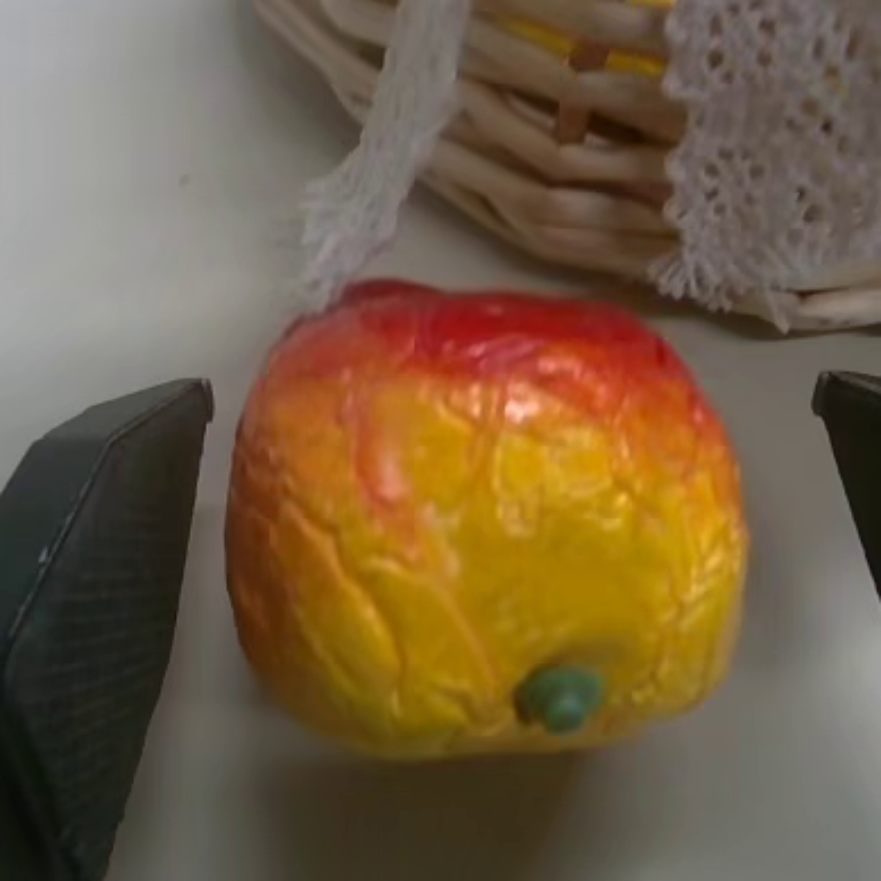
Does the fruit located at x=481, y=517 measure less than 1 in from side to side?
No.
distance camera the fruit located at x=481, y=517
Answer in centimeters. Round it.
7 cm.
